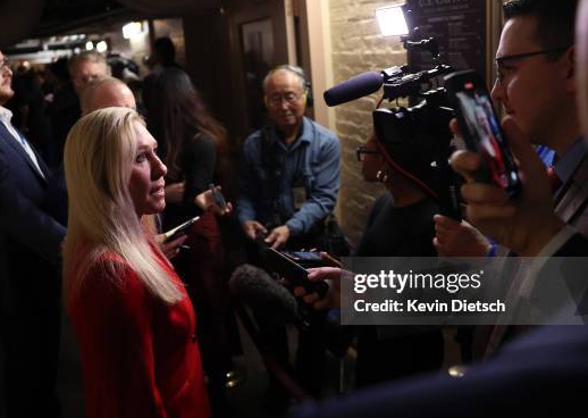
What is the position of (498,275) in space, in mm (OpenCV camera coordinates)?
(394, 128, 1114)

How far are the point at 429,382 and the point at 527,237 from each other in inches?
18.6

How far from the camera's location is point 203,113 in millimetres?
2865

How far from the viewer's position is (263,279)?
7.23ft

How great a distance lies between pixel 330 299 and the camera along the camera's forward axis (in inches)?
65.5

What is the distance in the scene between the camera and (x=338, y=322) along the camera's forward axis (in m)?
2.40

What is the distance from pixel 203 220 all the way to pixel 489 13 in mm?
1539

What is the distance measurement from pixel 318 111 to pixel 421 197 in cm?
189

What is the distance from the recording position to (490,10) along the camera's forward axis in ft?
7.34

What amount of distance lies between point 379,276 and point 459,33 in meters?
1.23

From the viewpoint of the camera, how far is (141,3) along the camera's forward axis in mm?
4482

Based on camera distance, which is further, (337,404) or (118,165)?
(118,165)

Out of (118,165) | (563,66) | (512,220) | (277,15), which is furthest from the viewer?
(277,15)

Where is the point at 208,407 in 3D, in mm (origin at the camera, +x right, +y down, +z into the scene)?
(-263, 606, 1748)

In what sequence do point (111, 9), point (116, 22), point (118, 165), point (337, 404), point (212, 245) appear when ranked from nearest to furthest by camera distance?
point (337, 404), point (118, 165), point (212, 245), point (111, 9), point (116, 22)

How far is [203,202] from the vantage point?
8.81 ft

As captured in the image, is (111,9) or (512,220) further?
(111,9)

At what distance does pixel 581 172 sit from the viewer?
0.99 meters

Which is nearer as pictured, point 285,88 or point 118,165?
point 118,165

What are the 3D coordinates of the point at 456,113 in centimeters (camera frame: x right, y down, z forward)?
(21, -12, 75)

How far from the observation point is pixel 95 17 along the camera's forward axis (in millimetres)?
11412

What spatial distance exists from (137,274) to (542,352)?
3.76ft

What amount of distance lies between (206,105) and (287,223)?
758 mm
